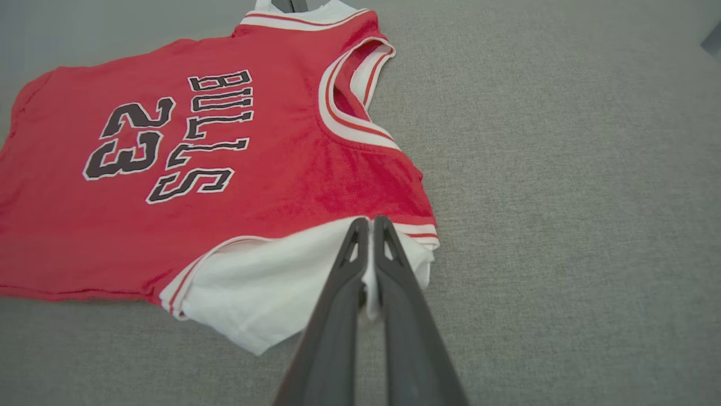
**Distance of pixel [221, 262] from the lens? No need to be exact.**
About 0.14 m.

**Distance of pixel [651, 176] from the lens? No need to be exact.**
About 0.19 m.

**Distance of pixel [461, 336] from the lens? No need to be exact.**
About 0.16 m.

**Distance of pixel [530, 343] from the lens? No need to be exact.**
About 0.15 m.

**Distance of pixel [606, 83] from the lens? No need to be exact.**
About 0.23 m.

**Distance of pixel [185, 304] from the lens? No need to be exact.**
About 0.14 m.

